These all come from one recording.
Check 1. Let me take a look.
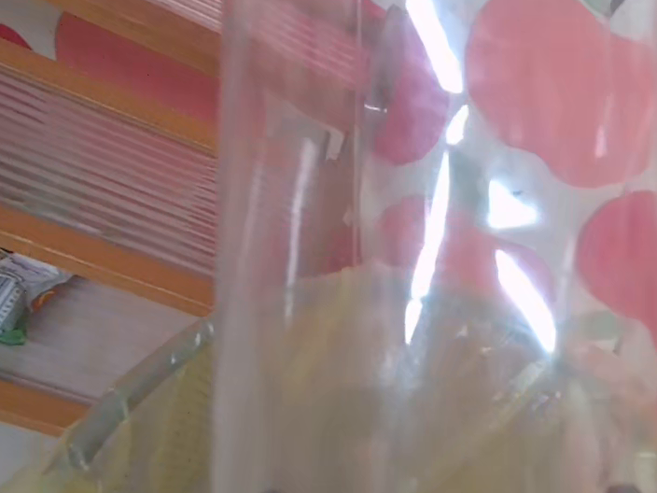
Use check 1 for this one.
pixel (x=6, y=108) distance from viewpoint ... 40.9 centimeters
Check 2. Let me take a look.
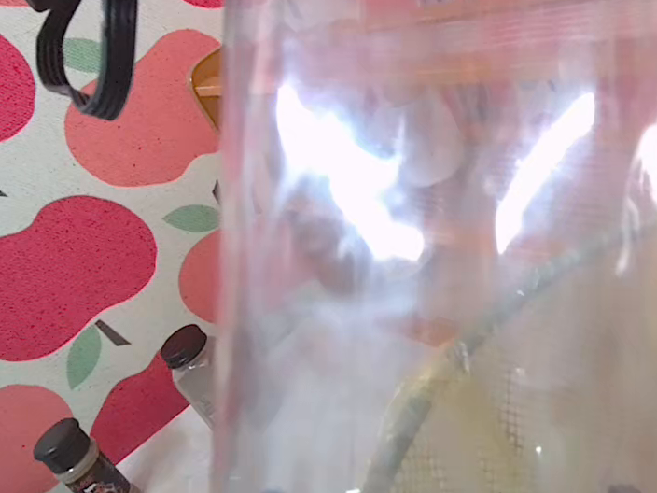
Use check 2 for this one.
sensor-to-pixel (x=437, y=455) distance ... 5.0 centimeters
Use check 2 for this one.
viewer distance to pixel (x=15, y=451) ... 77.6 centimeters
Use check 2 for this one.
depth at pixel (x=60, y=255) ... 72.4 centimeters
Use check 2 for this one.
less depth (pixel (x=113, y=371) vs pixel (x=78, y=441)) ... pixel (x=78, y=441)
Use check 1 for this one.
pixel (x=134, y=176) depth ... 41.2 centimeters
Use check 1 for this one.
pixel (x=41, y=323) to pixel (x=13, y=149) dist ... 13.7 centimeters
